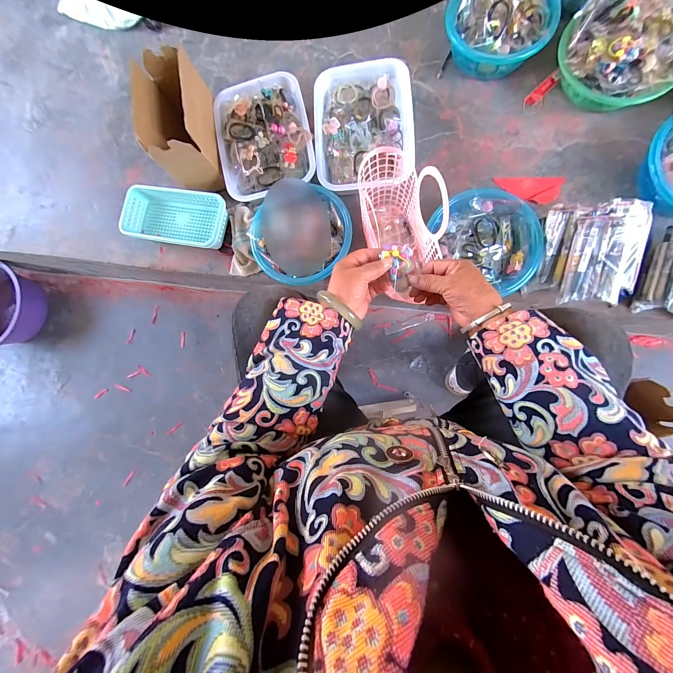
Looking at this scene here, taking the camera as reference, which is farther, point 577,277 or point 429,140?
point 429,140

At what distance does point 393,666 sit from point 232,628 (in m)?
0.08

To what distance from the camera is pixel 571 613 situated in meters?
0.11

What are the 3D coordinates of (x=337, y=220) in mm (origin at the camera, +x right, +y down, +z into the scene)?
(1, -258, 630)

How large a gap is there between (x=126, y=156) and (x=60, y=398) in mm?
804

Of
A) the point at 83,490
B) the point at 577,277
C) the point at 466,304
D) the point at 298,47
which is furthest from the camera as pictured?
the point at 83,490

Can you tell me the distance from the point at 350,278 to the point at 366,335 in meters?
0.49

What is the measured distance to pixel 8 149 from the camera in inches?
32.07

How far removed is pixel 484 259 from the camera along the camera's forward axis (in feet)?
1.95

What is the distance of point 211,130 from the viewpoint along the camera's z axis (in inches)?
25.39

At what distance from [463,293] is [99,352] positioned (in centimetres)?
109.6

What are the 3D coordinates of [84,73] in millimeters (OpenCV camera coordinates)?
(-725, -757, 814)

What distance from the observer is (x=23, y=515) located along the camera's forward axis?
94.7 cm

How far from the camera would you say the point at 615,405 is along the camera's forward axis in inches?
11.10

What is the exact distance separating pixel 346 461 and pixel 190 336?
82.6 cm

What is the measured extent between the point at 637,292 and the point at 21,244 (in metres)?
1.51

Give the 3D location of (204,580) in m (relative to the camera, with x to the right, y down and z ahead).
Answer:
(-0.073, 0.135, 0.156)

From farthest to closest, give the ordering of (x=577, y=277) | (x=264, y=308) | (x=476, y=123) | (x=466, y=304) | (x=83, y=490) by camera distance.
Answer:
(x=83, y=490) → (x=476, y=123) → (x=577, y=277) → (x=264, y=308) → (x=466, y=304)

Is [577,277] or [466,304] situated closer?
[466,304]

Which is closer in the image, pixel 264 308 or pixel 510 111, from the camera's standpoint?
pixel 264 308

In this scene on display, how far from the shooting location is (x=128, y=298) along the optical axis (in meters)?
0.92

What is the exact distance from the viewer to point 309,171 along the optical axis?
631mm

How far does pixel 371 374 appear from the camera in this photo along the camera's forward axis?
32.70 inches
